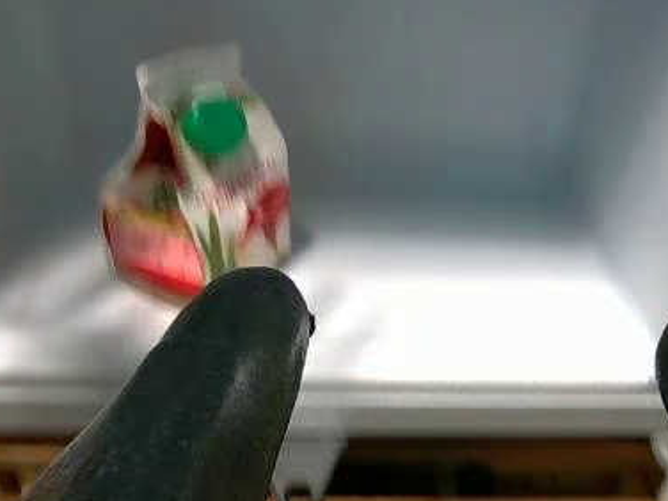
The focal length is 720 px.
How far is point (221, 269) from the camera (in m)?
0.337
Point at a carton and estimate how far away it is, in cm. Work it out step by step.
Pixel: (198, 178)
Edge pixels: (103, 184), (289, 167)
Size in pixels = sqrt((289 - 103)**2 + (184 - 167)**2) = 187 px
True size ~ 8.5 cm
Distance from the camera = focal length * true size / size in pixels = 720 * 8.5 / 187 = 32.7 cm
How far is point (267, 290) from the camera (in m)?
0.092
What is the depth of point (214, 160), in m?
0.323
